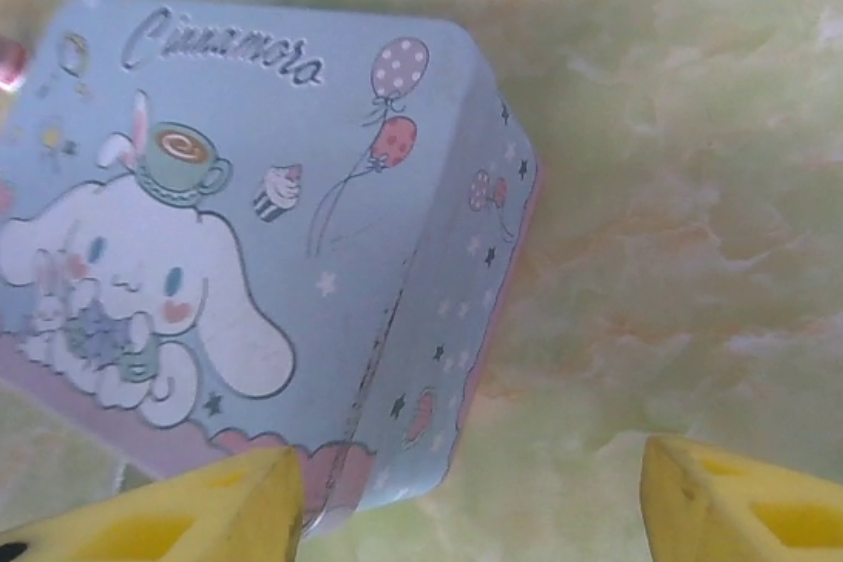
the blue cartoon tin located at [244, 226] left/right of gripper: Left
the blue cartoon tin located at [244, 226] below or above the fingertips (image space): Above
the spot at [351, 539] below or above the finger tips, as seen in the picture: Below
